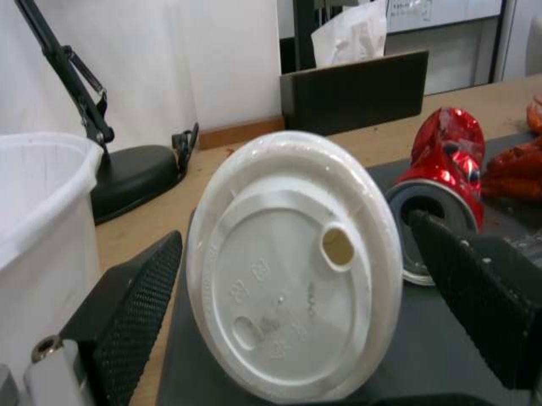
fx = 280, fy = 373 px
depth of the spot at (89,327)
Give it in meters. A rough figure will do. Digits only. 0.07
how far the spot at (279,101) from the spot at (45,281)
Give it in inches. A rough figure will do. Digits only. 17
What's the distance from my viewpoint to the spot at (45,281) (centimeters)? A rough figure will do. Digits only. 9
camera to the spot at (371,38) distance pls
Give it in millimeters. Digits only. 463
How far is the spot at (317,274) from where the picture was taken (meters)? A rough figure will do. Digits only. 0.10
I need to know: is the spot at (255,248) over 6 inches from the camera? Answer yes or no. no
